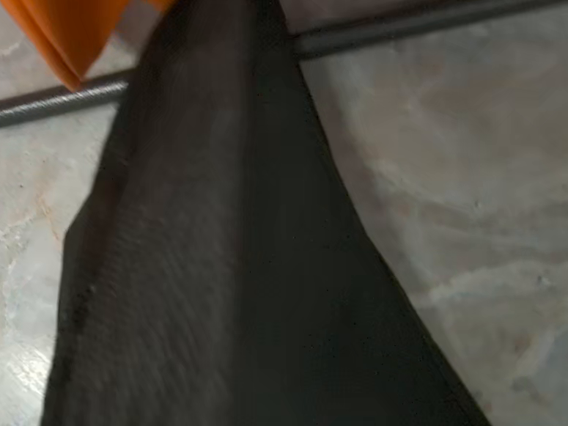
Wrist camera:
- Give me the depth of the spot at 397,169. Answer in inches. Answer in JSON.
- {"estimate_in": 8.9}
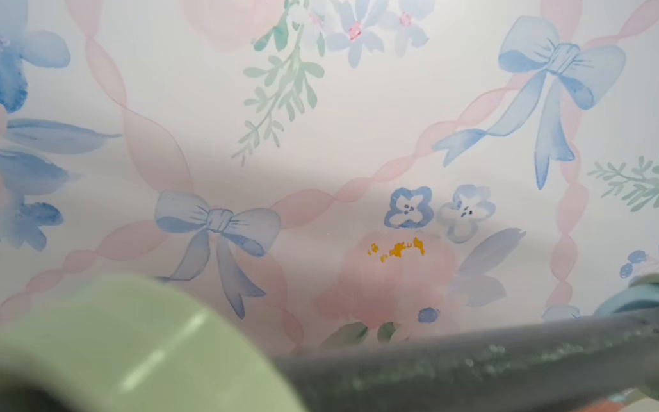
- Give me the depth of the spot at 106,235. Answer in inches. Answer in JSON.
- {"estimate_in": 17.6}
